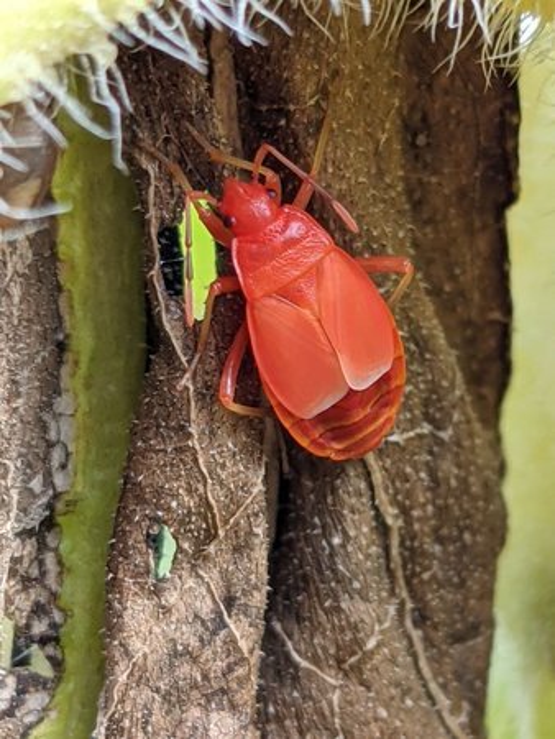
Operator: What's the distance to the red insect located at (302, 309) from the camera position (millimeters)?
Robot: 57
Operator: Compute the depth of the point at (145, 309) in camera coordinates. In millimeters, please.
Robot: 54
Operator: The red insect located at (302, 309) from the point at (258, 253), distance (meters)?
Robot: 0.002
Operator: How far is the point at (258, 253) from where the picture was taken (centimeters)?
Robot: 5.7
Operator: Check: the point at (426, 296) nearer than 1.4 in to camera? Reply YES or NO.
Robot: NO
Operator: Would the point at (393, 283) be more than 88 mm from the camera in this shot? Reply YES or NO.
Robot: NO
